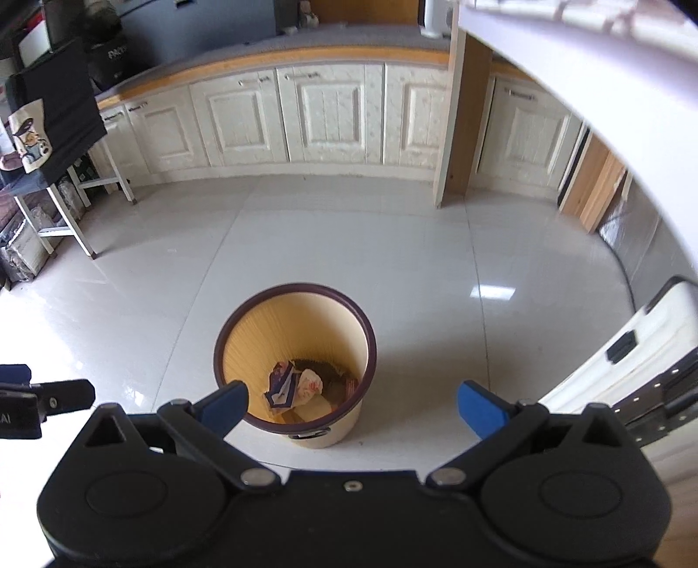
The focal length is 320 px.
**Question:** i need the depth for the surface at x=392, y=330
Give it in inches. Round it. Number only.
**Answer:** 30

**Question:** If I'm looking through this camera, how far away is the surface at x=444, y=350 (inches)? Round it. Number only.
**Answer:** 29

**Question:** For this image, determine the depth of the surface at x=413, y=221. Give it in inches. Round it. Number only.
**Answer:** 39

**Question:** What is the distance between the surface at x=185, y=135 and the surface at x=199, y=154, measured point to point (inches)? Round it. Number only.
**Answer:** 4

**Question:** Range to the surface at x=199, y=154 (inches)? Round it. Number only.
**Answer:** 43

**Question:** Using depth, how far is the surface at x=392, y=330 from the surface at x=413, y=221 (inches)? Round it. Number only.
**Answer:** 16

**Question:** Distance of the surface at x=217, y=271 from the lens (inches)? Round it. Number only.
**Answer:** 35

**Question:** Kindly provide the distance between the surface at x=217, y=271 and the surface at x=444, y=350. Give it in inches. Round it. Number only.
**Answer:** 26

